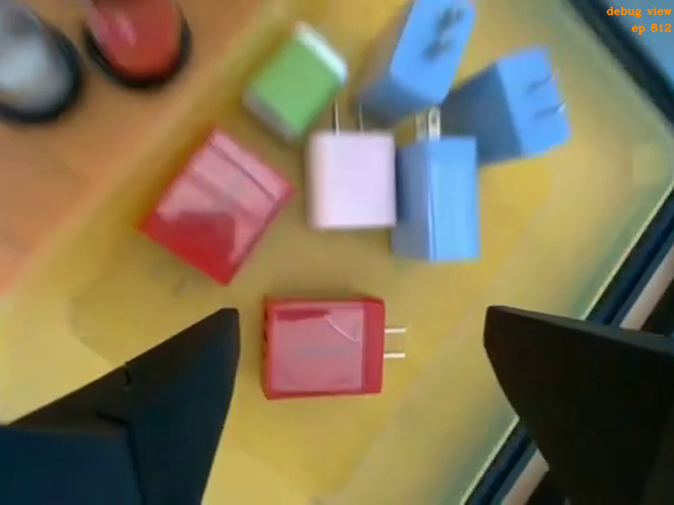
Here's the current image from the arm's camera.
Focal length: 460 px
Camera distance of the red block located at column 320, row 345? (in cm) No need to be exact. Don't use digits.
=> Twenty-one centimetres
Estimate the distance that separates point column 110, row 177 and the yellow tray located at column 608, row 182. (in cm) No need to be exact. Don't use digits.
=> Twenty-nine centimetres
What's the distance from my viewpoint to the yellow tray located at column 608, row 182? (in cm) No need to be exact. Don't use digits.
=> Twenty-nine centimetres
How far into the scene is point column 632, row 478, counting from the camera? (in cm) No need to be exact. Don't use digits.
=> Seven centimetres
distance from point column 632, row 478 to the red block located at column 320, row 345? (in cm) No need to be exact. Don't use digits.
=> Fifteen centimetres
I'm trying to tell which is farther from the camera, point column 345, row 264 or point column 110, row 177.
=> Point column 345, row 264
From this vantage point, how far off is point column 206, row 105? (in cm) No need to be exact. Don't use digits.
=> Twenty-two centimetres
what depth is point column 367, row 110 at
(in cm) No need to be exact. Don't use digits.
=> Twenty-three centimetres
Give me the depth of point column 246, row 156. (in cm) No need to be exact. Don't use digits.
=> Twenty centimetres
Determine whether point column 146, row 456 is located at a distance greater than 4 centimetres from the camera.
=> Yes
